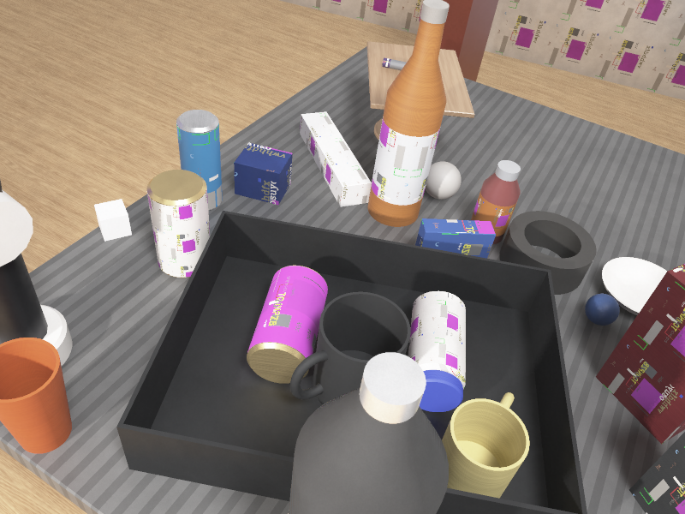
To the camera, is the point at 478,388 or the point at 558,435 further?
the point at 478,388

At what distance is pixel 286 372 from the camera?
615mm

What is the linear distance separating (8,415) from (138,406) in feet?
0.34

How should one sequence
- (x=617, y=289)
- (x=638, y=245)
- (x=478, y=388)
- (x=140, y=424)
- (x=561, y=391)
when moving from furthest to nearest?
(x=638, y=245) > (x=617, y=289) > (x=478, y=388) > (x=561, y=391) > (x=140, y=424)

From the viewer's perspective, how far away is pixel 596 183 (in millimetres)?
984

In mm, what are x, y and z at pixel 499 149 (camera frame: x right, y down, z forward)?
(273, -187, 1031)

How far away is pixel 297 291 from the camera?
2.115ft

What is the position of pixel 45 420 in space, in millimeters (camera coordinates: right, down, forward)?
(-260, 143, 520)

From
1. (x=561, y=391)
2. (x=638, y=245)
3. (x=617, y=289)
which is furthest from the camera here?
(x=638, y=245)

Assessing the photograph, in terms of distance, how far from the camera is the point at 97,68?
2456 millimetres

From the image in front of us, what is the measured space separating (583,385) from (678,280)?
176mm

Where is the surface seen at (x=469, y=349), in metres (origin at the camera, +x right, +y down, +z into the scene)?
(0.149, 0.109, 0.696)

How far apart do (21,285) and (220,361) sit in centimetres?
21.0

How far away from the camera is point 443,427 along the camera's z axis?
2.025 ft

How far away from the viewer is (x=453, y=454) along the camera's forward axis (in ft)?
1.73

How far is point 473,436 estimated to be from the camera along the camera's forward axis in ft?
1.96

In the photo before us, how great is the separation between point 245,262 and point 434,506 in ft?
1.62

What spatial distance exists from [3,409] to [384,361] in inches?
14.47

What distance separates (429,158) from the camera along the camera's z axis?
30.85 inches

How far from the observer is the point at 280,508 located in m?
0.54

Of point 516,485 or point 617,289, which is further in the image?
point 617,289

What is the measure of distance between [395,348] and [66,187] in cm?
160.5

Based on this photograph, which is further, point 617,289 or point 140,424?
point 617,289
